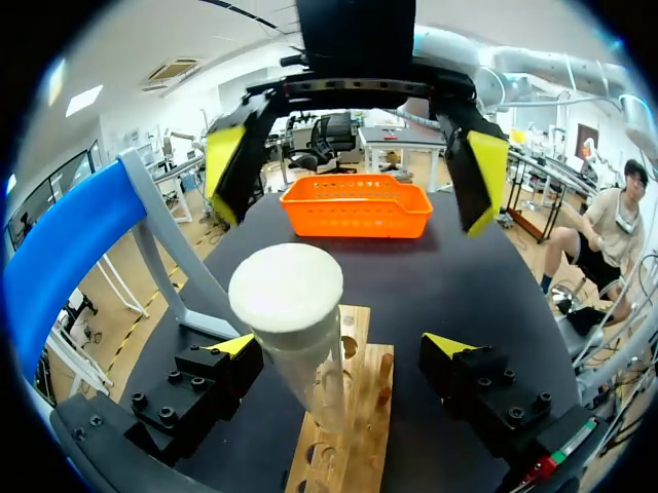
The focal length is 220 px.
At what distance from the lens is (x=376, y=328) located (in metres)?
0.273

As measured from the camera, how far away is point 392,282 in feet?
1.098

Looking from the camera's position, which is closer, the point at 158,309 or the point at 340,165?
the point at 158,309

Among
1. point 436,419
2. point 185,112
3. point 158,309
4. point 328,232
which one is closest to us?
point 436,419

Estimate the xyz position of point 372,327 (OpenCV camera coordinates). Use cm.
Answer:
(4.3, 9.2, 27.4)

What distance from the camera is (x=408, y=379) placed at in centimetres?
21.2

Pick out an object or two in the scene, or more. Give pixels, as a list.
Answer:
- pale stopper (285, 289)

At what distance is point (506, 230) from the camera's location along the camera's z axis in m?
1.745

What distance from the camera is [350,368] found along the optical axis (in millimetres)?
150

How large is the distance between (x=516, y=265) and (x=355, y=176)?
409 mm

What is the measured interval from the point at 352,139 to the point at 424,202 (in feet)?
9.271

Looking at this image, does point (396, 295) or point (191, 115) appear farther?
point (191, 115)

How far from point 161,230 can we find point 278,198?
502 millimetres

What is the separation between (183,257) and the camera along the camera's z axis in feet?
0.571

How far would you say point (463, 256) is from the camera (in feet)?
1.212

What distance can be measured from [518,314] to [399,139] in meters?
1.640

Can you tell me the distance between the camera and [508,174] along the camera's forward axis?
325.0 cm

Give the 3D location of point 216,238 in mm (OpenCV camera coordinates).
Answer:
(-1281, -188, 2008)
